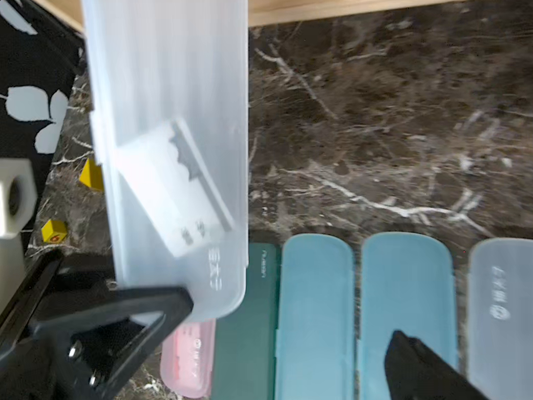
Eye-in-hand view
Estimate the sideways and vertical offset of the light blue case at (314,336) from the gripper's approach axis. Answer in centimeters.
right by 10cm; down by 22cm
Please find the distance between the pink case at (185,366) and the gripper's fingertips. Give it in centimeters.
38cm
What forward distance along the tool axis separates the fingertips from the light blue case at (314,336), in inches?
7in
